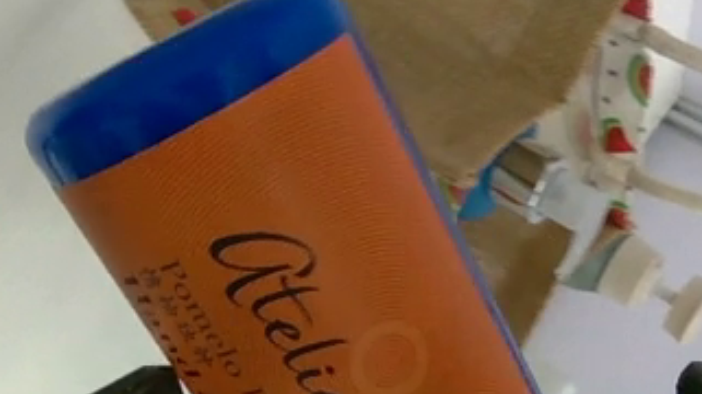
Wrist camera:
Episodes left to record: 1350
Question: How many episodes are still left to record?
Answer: 1350 episodes

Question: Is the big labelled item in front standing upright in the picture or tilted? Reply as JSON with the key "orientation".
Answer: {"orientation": "tilted"}

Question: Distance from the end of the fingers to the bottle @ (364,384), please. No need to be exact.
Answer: 21 mm

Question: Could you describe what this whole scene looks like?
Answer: A blue container with an orange label fills much of the view, tilted at an angle over a pale surface. Behind it is a tan, burlap-like bag with watermelon-patterned fabric and cord-like handles. Some pale containers, including one with a pump-like top, are partly visible and blurry on the right.

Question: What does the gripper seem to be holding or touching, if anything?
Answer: Apparently the item with the orange label

